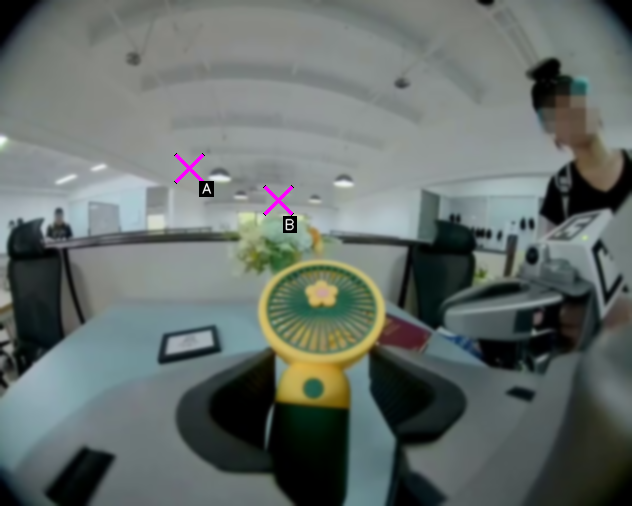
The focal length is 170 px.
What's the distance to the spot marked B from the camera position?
551.8 centimetres
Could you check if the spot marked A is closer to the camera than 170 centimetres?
Nope
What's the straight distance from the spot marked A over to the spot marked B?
282.2 centimetres
